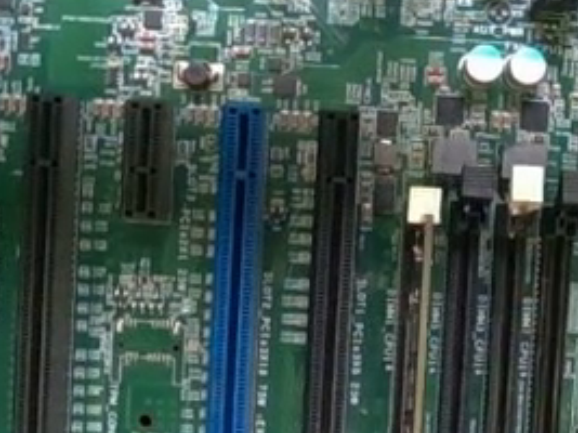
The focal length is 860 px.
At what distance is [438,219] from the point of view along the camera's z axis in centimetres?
16.9

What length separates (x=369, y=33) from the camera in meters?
0.191

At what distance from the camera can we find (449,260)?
185 millimetres

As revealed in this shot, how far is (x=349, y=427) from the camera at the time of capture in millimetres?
189

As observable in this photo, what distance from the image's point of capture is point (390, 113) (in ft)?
0.622

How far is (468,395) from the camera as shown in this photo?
0.185 metres

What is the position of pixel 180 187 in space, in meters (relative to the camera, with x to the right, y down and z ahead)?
(-0.024, -0.006, 0.193)

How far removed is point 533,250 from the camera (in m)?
0.186

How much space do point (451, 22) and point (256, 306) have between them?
0.076 m

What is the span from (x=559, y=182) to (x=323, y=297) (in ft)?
0.183

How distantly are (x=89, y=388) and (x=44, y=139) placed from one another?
0.055 m

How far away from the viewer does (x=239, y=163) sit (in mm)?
181

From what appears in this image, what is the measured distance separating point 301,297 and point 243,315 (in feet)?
0.052

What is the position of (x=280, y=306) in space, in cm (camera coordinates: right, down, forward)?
(-0.2, 2.0, 19.0)

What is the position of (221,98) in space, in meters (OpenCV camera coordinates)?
(-0.014, -0.026, 0.193)

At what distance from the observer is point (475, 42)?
0.620ft

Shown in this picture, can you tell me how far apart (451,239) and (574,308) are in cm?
3.3

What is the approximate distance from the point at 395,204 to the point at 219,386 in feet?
0.179
